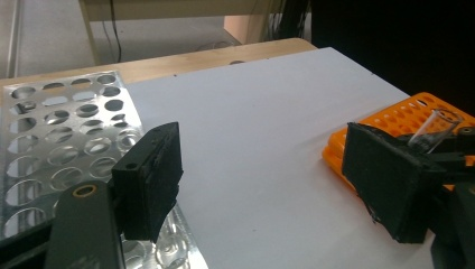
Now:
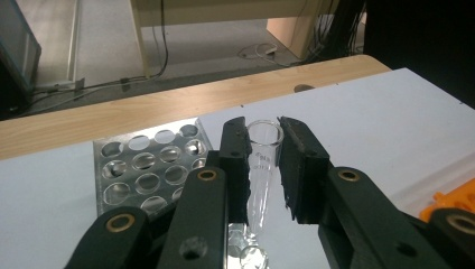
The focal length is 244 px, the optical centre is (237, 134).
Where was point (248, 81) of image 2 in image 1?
[185, 58]
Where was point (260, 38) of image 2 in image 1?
[217, 37]
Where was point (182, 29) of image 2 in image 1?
[137, 28]
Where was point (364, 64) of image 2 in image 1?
[296, 45]
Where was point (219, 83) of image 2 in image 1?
[156, 59]
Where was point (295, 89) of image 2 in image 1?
[230, 63]
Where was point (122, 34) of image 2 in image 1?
[72, 31]
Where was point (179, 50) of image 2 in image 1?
[135, 48]
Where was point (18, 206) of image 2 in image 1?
out of view
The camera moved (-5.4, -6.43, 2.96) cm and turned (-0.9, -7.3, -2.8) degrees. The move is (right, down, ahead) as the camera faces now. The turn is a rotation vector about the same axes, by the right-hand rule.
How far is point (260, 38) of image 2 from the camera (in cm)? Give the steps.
In image 1: (217, 37)
Lens distortion: small
With the camera's turn undone = (217, 37) rotated by (0.9, 7.3, 2.8) degrees = (253, 33)
Parallax in x = 253 - 260 = -7 px, too small to triangulate
Estimated depth: about 207.4 cm
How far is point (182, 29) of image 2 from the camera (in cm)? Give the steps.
In image 1: (137, 28)
Lens distortion: small
With the camera's turn undone = (137, 28) rotated by (0.9, 7.3, 2.8) degrees = (176, 24)
Parallax in x = 176 - 182 = -6 px, too small to triangulate
Estimated depth: about 209.1 cm
